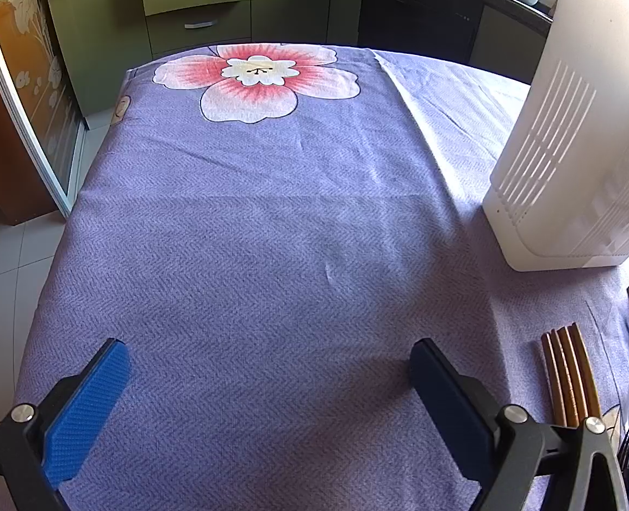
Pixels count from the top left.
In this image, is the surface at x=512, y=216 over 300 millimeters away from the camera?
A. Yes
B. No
B
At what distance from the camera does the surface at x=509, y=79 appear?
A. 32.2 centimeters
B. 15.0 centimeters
A
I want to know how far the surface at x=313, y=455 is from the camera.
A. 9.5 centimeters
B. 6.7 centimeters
A
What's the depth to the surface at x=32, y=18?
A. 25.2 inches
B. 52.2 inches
A
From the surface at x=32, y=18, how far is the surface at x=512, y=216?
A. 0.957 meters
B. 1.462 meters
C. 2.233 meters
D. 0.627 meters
B
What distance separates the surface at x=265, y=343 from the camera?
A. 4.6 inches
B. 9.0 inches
A
